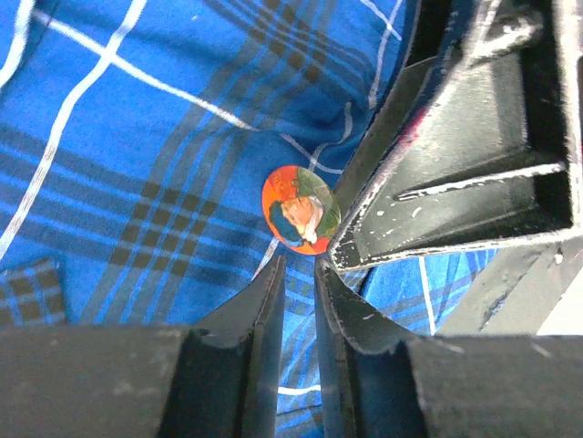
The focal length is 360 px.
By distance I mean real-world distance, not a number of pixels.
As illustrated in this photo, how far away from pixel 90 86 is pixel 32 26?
0.95 inches

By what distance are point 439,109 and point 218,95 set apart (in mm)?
92

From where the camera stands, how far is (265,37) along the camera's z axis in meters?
0.144

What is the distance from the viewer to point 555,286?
0.304 metres

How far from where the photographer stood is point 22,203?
0.445 feet

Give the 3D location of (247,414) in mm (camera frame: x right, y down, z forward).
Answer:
(-9, 36, 66)

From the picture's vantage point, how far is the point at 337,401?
0.199 ft

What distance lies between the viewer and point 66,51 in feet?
0.429

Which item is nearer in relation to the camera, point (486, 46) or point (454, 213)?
point (486, 46)

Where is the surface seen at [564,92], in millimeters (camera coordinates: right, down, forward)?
(69, -32, 90)

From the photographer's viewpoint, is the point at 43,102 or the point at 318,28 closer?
the point at 43,102

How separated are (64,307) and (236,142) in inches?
3.92

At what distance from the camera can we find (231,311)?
0.089 m

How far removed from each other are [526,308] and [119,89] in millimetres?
323

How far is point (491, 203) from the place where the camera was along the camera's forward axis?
4.70 inches

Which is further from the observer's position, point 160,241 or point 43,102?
point 160,241

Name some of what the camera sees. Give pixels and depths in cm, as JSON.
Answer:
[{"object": "brooch", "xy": [301, 208], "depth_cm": 15.8}]

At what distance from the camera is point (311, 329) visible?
0.196 metres
